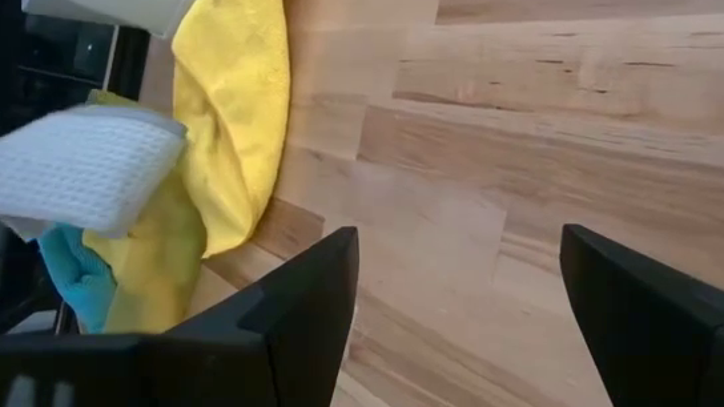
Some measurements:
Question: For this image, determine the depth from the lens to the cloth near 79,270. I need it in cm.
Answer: Estimated at 37.3 centimetres.

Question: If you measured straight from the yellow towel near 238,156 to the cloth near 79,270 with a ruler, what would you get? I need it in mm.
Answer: Estimated: 187 millimetres.

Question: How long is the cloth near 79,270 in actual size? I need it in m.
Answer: Around 0.084 metres, longest side.

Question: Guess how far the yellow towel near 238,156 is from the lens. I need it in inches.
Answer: Close to 13.4 inches.

